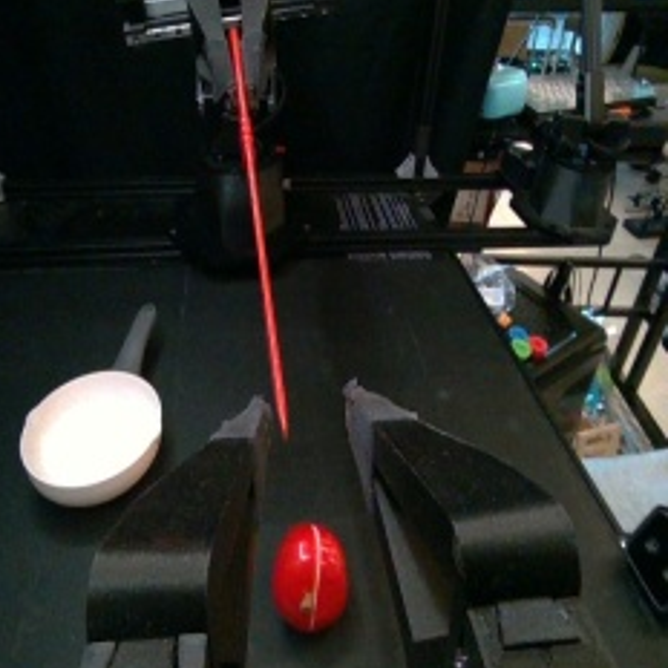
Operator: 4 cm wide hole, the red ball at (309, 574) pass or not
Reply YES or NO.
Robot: NO
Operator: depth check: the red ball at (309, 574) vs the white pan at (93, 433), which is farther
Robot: The white pan
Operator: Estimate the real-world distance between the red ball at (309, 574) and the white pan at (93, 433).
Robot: 242 mm
